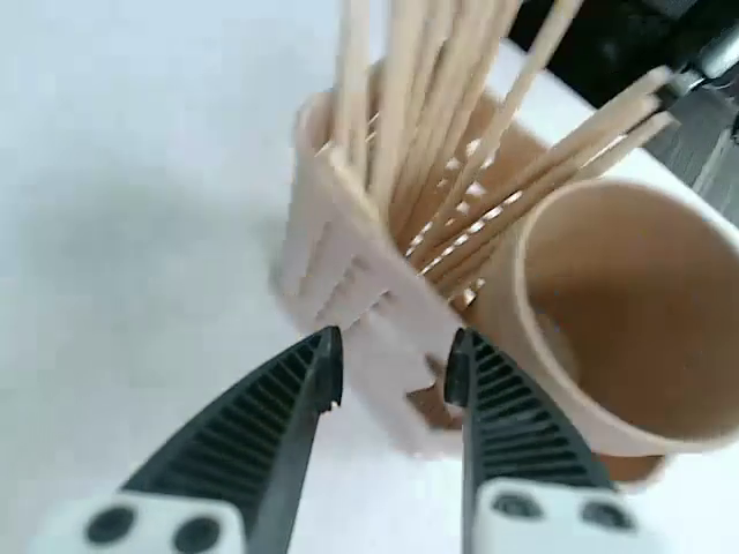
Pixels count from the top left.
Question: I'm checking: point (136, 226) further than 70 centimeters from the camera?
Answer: no

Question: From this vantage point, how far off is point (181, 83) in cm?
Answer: 33.6 centimeters

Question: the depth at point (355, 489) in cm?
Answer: 27.6 centimeters

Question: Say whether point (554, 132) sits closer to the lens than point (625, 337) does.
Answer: no

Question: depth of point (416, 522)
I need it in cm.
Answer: 27.7 centimeters

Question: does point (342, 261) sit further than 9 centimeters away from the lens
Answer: yes

